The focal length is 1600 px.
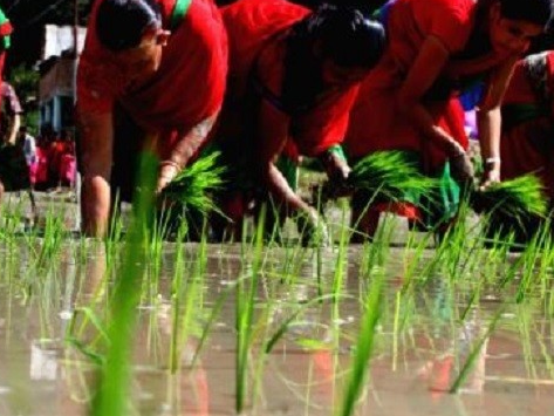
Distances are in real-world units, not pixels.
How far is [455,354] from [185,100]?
2.87 metres

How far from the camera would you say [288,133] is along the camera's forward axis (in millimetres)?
5358

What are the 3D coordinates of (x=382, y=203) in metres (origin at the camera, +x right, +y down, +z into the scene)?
(0.34, -0.02, 5.18)

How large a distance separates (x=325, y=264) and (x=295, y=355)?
1715mm

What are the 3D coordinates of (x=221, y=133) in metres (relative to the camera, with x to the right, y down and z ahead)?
(-0.18, -0.25, 5.33)

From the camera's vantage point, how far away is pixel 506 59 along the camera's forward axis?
214 inches

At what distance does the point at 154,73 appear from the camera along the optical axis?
4.82m

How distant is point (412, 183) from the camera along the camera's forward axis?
4.92 metres

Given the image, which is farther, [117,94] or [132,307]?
[117,94]

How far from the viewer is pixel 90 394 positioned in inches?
62.6

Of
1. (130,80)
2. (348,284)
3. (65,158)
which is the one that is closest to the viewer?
(348,284)

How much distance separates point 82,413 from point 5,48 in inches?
164

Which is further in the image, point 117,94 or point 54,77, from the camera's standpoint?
point 54,77

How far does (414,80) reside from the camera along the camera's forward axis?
212 inches

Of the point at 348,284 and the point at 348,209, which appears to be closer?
the point at 348,284

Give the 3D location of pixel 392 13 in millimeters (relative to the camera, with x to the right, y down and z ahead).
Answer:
(400, -671, 5546)

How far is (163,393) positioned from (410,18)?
12.8 feet

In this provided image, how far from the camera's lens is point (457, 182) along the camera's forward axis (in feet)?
18.3

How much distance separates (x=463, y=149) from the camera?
18.1 ft

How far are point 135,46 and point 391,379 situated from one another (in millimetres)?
2699

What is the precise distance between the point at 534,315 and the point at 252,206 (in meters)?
2.84

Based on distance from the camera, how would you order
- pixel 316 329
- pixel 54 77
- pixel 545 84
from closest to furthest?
pixel 316 329
pixel 545 84
pixel 54 77

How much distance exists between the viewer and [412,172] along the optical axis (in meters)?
5.09
